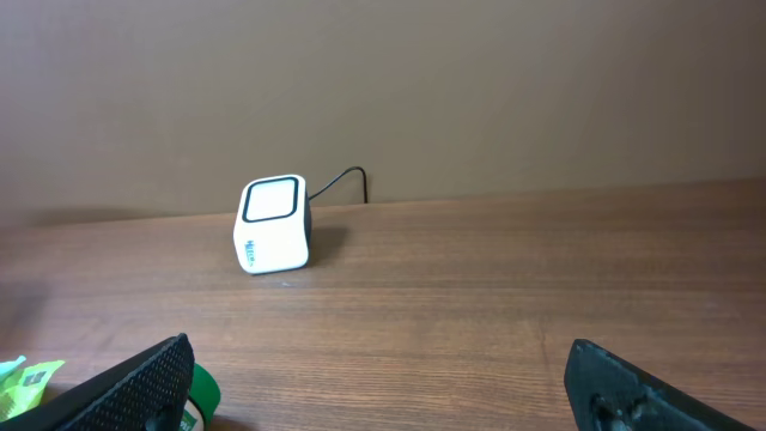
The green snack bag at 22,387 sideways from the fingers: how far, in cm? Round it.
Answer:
It's 27 centimetres left.
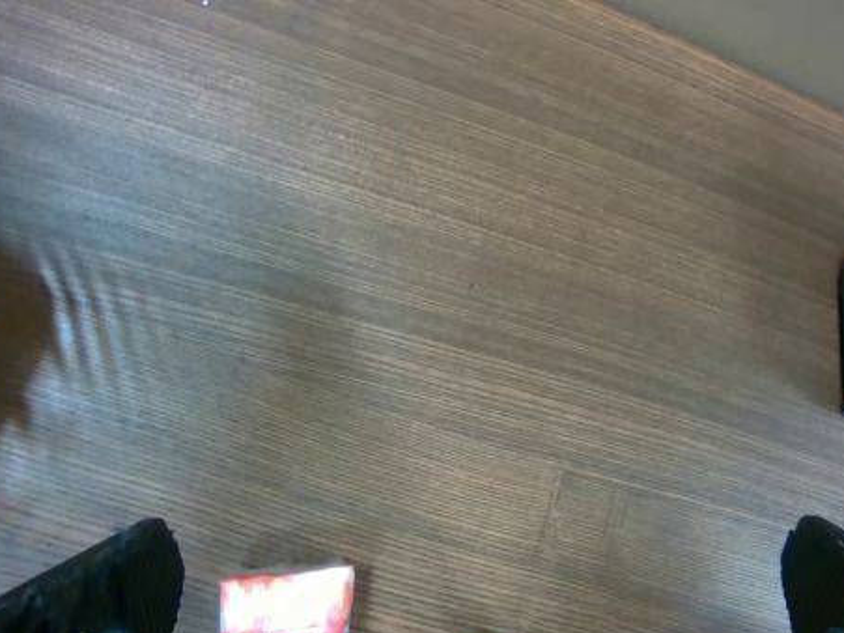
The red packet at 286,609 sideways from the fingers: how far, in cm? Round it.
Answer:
It's 8 centimetres left.
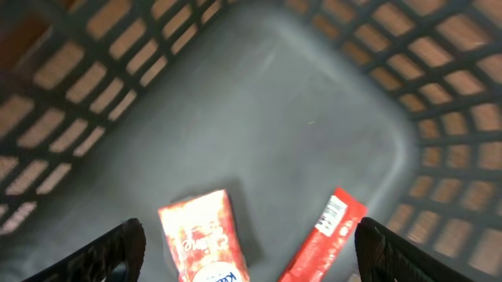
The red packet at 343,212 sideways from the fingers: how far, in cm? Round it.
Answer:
It's 8 centimetres right.
